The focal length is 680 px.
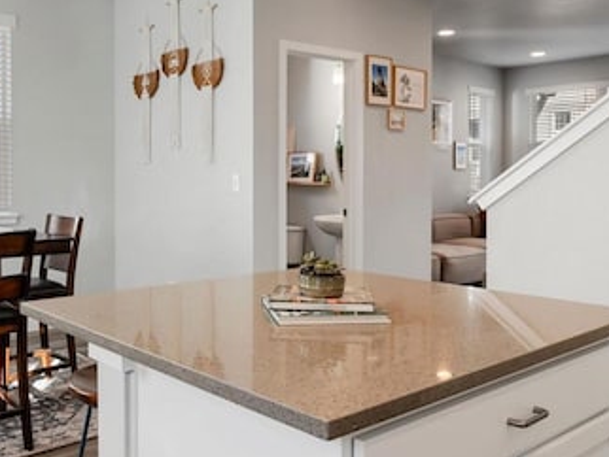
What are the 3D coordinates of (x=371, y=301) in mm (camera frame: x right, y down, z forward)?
(153, 168, 1672)

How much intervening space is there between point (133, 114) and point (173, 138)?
2.02 feet

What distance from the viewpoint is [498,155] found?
32.7ft

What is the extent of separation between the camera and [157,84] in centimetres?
501

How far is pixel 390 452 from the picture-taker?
1087 millimetres

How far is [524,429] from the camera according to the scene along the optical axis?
1398mm

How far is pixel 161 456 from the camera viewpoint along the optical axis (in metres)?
1.37

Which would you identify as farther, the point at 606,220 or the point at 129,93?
the point at 129,93

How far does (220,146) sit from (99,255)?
65.0 inches

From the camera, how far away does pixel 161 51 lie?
497 centimetres

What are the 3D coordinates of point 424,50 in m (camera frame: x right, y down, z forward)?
(0.95, -1.44, 5.53)

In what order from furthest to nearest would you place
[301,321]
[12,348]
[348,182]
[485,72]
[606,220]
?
[485,72] → [348,182] → [12,348] → [606,220] → [301,321]

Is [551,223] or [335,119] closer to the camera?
[551,223]

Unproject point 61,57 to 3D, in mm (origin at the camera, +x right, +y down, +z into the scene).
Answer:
(-1917, -1351, 5138)

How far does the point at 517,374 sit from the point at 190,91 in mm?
3780

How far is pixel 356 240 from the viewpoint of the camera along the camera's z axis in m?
5.04

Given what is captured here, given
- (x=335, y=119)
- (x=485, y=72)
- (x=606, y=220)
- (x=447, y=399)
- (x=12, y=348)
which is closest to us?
(x=447, y=399)

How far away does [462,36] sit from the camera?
303 inches

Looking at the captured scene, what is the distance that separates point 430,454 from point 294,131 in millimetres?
5943

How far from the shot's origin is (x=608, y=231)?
285 cm

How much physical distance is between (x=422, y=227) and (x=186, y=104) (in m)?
2.16

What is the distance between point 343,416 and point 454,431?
324 mm

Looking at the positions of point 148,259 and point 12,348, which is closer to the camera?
point 12,348
